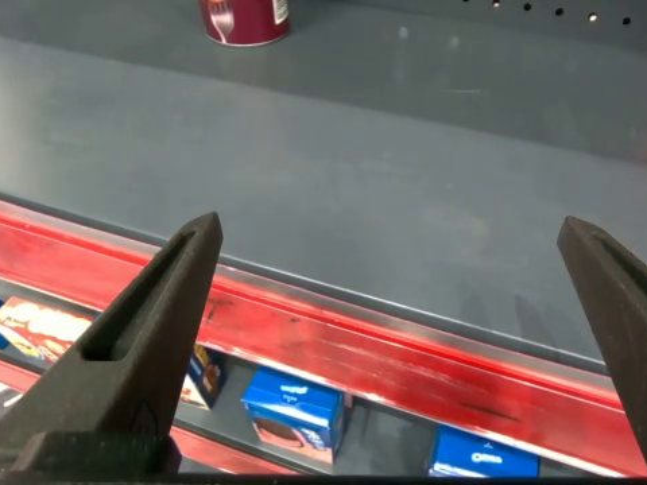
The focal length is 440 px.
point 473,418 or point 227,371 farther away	point 227,371
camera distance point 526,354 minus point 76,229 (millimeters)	-64
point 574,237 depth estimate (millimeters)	109
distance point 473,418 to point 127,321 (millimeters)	161
